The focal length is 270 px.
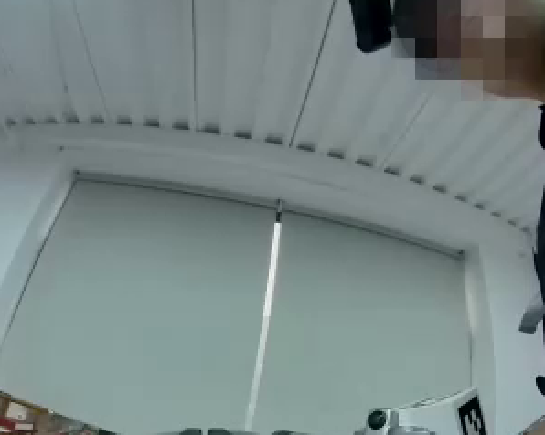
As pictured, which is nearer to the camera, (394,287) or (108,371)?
(108,371)

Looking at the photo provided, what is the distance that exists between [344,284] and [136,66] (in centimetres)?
199.6

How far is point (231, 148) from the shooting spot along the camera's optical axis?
2.02m

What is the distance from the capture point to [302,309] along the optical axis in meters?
1.74

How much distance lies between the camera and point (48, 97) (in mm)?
1699

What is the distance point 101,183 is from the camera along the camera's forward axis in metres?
1.96

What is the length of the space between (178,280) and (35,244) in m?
1.08

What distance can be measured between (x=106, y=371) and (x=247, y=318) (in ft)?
3.01

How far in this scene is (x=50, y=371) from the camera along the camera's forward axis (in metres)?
1.09

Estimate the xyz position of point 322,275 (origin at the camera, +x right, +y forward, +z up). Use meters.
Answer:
(0.355, 1.924, -0.386)

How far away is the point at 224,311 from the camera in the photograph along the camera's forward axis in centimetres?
159.6

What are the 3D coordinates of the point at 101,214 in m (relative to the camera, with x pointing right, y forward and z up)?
(-1.223, 1.791, 0.075)

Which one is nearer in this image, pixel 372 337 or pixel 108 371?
pixel 108 371

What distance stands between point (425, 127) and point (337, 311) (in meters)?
1.36

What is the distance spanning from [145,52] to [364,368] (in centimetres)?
239.3

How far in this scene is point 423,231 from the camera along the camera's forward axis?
2.30 meters

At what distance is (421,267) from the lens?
2206mm

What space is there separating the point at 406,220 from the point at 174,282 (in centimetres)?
184.0

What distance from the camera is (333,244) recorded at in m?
2.10

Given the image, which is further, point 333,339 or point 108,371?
point 333,339

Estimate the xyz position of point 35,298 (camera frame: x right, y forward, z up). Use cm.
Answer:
(-151.7, 131.2, -45.0)
